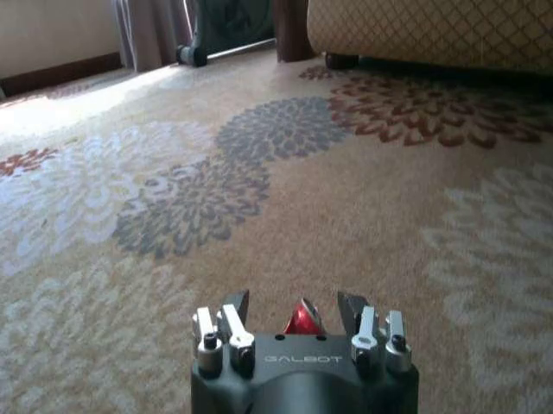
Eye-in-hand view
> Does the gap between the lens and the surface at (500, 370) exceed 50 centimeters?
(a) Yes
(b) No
(b)
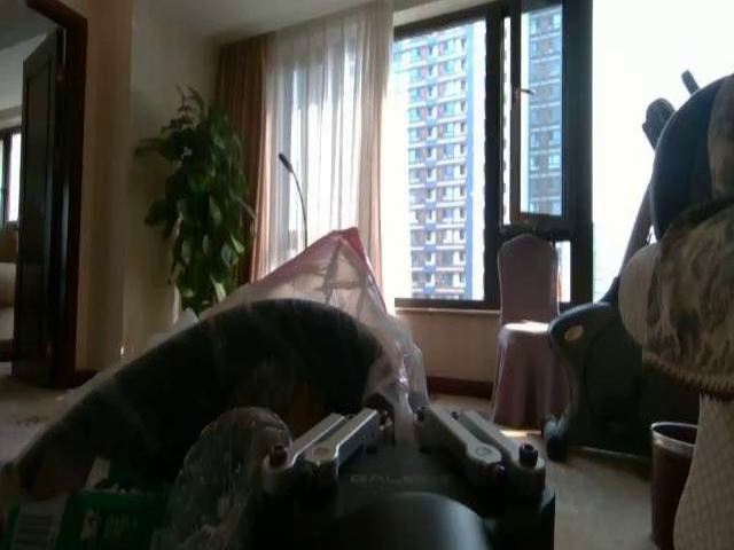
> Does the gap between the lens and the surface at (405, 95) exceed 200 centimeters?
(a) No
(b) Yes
(b)
